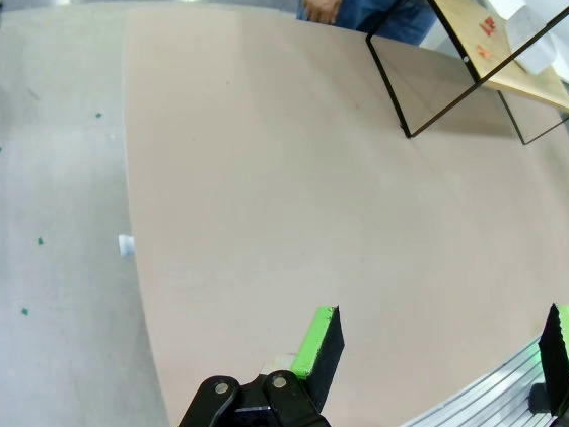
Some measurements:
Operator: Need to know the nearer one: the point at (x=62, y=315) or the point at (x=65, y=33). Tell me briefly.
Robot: the point at (x=62, y=315)
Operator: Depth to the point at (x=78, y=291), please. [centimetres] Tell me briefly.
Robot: Somewhere near 93.0 cm.
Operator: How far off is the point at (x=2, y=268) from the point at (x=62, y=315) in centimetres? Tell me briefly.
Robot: That's roughly 23.3 cm.
